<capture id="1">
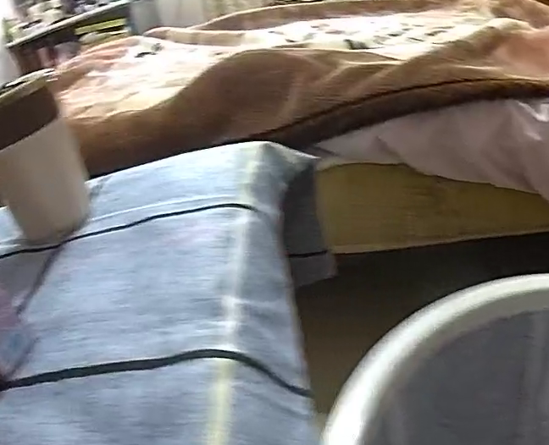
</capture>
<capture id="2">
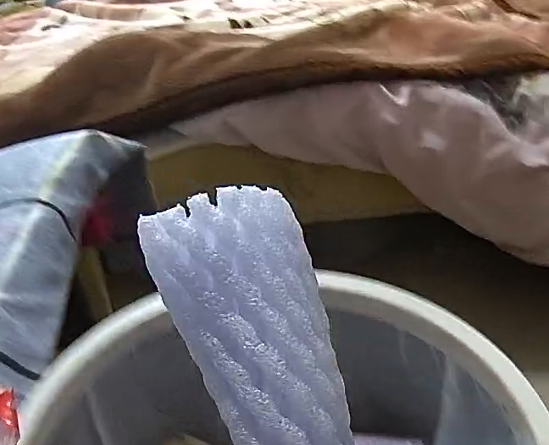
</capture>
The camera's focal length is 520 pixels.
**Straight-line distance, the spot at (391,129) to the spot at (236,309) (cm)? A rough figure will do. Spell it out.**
sixty-six centimetres

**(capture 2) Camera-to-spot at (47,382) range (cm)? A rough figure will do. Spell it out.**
twenty-two centimetres

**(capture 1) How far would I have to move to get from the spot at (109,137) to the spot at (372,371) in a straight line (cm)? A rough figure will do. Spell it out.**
sixty-six centimetres

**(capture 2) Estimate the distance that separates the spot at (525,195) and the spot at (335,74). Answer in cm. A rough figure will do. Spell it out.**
thirty-four centimetres

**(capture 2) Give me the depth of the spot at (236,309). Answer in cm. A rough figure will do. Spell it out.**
eleven centimetres

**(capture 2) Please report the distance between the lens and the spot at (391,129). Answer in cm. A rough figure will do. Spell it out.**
seventy-three centimetres

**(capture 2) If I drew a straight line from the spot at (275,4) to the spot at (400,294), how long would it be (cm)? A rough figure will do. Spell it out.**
one hundred thirty-six centimetres

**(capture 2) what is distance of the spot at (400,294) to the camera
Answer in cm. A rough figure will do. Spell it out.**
twenty-six centimetres

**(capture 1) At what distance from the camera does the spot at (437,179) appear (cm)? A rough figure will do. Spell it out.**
seventy-four centimetres

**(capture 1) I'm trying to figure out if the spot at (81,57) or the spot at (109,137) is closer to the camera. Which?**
the spot at (109,137)

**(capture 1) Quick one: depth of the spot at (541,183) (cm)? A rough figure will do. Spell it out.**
seventy centimetres

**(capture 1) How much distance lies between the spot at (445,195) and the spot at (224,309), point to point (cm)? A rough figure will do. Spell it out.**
fifty-five centimetres

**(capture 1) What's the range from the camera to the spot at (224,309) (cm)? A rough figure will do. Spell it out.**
twenty-eight centimetres

